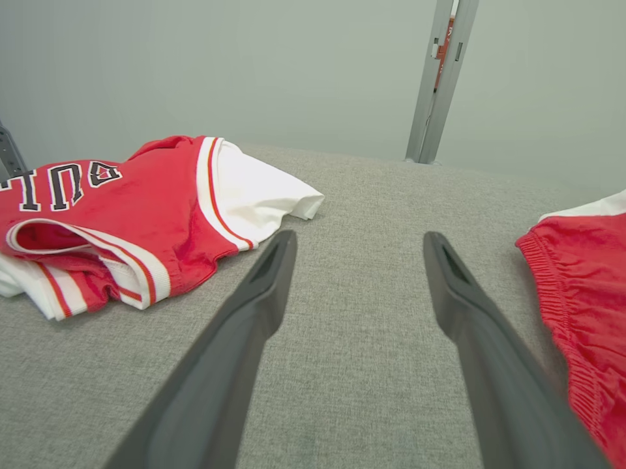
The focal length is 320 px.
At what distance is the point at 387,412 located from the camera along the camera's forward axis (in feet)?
0.56

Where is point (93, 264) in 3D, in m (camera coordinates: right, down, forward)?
(-0.146, 0.020, 0.226)

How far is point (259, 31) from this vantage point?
2.046ft

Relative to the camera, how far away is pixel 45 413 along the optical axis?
17.3cm

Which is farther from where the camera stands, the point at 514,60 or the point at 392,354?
the point at 514,60

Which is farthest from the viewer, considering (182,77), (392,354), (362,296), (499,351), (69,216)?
(182,77)

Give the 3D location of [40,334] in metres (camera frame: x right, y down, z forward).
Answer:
(-0.166, 0.061, 0.207)

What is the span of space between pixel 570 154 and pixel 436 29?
443 millimetres

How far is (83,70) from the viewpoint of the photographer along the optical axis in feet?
2.31

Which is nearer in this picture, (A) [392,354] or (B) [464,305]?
(B) [464,305]

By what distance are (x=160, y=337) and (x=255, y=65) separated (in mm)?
619

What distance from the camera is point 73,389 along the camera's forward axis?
0.599ft

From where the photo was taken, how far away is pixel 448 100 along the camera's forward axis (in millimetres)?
656

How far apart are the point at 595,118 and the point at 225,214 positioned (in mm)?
828

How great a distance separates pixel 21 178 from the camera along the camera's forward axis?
0.28 metres

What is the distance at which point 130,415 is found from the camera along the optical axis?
0.567 ft

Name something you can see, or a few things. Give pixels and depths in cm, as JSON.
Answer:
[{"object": "waistband", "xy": [563, 312], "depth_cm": 19.2}]

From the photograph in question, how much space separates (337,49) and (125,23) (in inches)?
16.68
